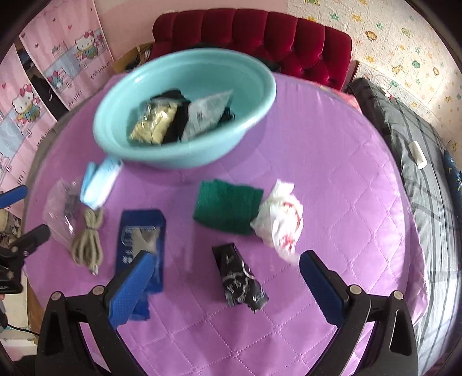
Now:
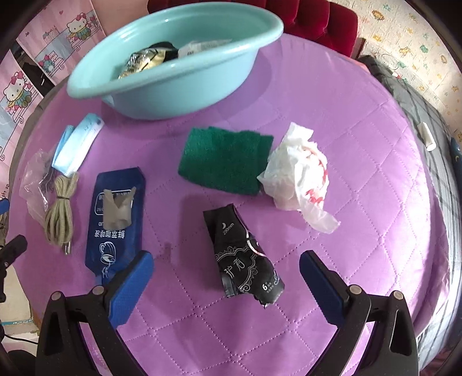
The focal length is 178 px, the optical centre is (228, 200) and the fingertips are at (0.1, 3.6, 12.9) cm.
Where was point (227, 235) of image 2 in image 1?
[229, 264]
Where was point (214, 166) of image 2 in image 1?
[219, 214]
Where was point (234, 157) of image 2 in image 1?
[234, 207]
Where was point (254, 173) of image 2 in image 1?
[248, 220]
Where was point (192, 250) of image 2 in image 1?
[203, 274]
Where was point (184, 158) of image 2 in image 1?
[198, 207]
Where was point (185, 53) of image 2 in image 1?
[195, 113]
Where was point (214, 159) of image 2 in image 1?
[219, 208]
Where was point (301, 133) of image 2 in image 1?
[284, 188]
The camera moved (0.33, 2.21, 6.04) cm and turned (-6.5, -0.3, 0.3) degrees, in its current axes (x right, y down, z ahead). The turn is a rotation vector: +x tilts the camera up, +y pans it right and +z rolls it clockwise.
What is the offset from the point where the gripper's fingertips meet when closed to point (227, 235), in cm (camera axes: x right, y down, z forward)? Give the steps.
Same point in image 1: (229, 264)
Lens distortion: small
Corrected for the turn = (229, 264) rotated by (6.5, 0.3, -0.3) degrees = (230, 242)
Parallax in y = 242 - 235 = 7 px, too small to triangulate
Estimated depth ≈ 12.7 cm
Right of the camera = (x - centre x) × depth / focal length = (227 - 228) × 12.7 / 178 = -0.1 cm
Down from the camera = (y - centre y) × depth / focal length = (235 - 200) × 12.7 / 178 = 2.5 cm
From the fingertips = (right, down, depth) - fingertips = (-0.1, 2.5, 12.7) - (0.1, 3.6, 12.9) = (-0.2, -1.1, -0.2) cm
Between the fingers? maybe
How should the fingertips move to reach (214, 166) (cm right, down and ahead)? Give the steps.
Same point in image 1: (219, 214)
Lens distortion: small
Corrected for the turn = (219, 214) rotated by (6.5, 0.3, -0.3) degrees = (220, 194)
Parallax in y = 194 - 166 = 28 px
Pixels from centre = 194 - 200 = -6 px
Depth = (focal length × move down - pixels from centre × move ahead) / parallax = (178 × 2.21 - (-6) × 6.04) / 28 = (393.38 - (-36.24)) / 28 = 429.62 / 28 = 15.3 cm
Right of the camera = (x - centre x) × depth / focal length = (214 - 228) × 15.3 / 178 = -1.2 cm
Down from the camera = (y - centre y) × depth / focal length = (166 - 200) × 15.3 / 178 = -2.9 cm
From the fingertips = (right, down, depth) - fingertips = (-1.2, -2.9, 15.3) - (0.1, 3.6, 12.9) = (-1.3, -6.5, 2.4) cm
Between the fingers? no
